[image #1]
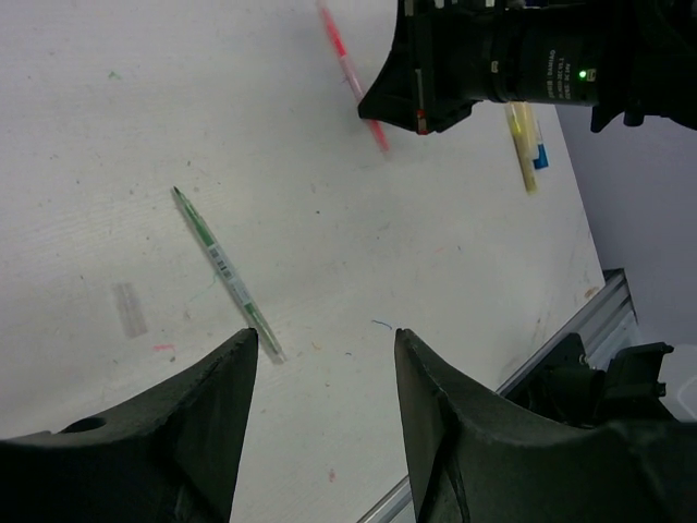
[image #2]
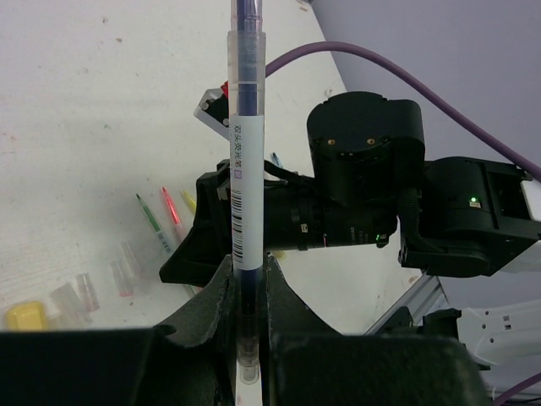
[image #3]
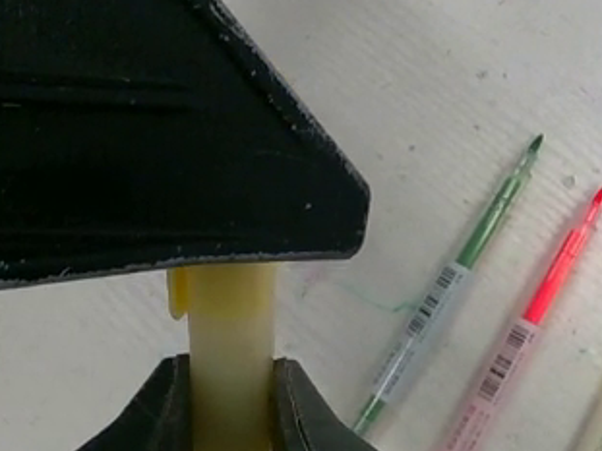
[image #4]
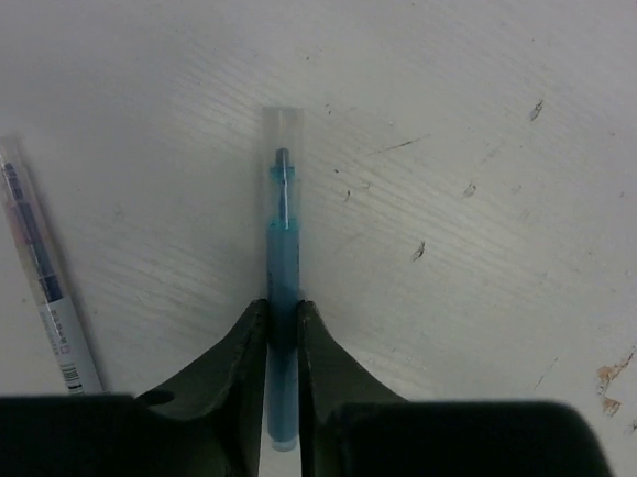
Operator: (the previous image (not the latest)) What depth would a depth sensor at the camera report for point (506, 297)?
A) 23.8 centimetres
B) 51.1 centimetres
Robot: A) 23.8 centimetres
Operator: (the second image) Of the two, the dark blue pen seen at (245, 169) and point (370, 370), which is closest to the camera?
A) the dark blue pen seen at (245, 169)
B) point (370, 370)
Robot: B) point (370, 370)
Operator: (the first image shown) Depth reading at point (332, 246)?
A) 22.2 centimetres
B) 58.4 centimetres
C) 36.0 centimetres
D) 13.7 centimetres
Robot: C) 36.0 centimetres
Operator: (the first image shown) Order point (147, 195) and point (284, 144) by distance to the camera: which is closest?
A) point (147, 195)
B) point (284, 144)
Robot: A) point (147, 195)
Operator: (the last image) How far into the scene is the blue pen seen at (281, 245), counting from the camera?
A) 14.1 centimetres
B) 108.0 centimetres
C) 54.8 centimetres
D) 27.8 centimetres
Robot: A) 14.1 centimetres
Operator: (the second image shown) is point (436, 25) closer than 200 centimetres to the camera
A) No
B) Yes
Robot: B) Yes
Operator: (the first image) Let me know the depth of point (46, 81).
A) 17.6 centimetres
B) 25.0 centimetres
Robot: B) 25.0 centimetres
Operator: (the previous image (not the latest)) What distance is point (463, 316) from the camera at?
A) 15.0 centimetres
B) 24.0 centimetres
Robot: B) 24.0 centimetres
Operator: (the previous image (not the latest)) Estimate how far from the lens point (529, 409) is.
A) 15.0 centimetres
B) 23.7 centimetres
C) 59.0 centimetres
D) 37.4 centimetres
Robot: B) 23.7 centimetres
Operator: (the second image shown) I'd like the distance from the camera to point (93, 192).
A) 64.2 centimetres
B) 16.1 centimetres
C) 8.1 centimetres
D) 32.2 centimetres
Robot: D) 32.2 centimetres
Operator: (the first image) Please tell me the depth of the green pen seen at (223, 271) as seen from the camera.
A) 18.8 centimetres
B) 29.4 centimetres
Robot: B) 29.4 centimetres
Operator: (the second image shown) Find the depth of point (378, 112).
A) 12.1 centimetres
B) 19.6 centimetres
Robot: B) 19.6 centimetres
